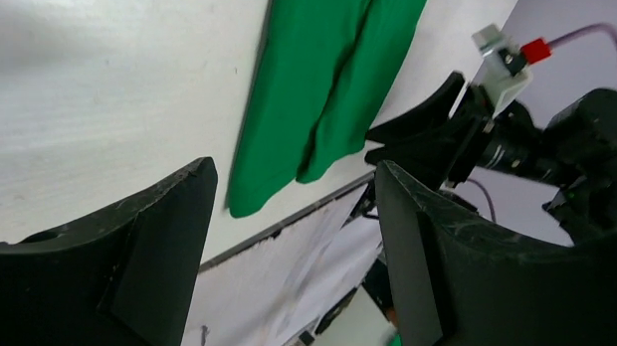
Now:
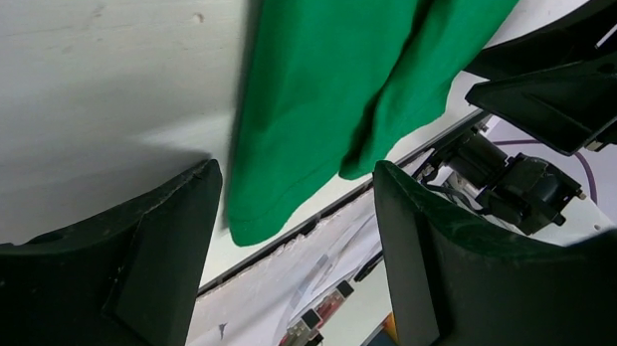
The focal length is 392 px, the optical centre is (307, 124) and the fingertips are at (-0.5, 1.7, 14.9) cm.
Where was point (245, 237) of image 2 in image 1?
[239, 210]
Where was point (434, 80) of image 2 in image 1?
[348, 118]
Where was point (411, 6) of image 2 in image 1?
[331, 71]
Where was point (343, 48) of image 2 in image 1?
[294, 91]
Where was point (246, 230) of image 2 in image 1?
[240, 204]
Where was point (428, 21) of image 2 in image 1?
[340, 80]
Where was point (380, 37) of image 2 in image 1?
[314, 87]
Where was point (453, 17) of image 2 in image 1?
[353, 79]
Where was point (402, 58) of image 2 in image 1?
[329, 100]
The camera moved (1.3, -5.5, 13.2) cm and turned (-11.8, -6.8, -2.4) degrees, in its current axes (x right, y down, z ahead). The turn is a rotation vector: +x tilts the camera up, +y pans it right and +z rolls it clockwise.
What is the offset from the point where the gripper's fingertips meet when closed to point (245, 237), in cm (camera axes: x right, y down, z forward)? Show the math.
Match in image 1: (239, 210)
Lens distortion: small
With the camera's turn undone = (239, 210) rotated by (11.8, 6.8, 2.4) degrees = (286, 125)
Parallax in y = 125 − 237 = -112 px
Pixels from centre = 125 − 124 = 1 px
Depth = (focal length × move down − pixels from centre × move ahead) ÷ parallax = (392 × (-5.5) − 1 × 13.2) ÷ (-112) = (-2156 − 13.2) ÷ (-112) = -2169.2 ÷ (-112) = 19.4 cm
Right of the camera = (x − centre x) × depth ÷ focal length = (245 − 307) × 19.4 ÷ 392 = -3.1 cm
Down from the camera = (y − centre y) × depth ÷ focal length = (237 − 124) × 19.4 ÷ 392 = 5.6 cm
From the fingertips = (right, down, depth) − fingertips = (-3.1, 5.6, 19.4) − (-0.5, 1.7, 14.9) = (-2.6, 3.9, 4.5) cm
Is that point where the fingertips would close? no
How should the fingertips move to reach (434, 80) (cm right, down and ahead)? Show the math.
Match in image 1: (348, 118)
Lens distortion: small
With the camera's turn undone = (348, 118) rotated by (11.8, 6.8, 2.4) degrees = (400, 38)
Parallax in y = 38 − 80 = -42 px
Pixels from centre = 38 − 124 = -86 px
Depth = (focal length × move down − pixels from centre × move ahead) ÷ parallax = (392 × (-5.5) − (-86) × 13.2) ÷ (-42) = (-2156 − (-1135.2)) ÷ (-42) = -1020.8 ÷ (-42) = 24.3 cm
Right of the camera = (x − centre x) × depth ÷ focal length = (434 − 307) × 24.3 ÷ 392 = 7.9 cm
Down from the camera = (y − centre y) × depth ÷ focal length = (80 − 124) × 24.3 ÷ 392 = -2.7 cm
From the fingertips = (right, down, depth) − fingertips = (7.9, -2.7, 24.3) − (-0.5, 1.7, 14.9) = (8.4, -4.4, 9.4) cm
Is that point where the fingertips would close? no
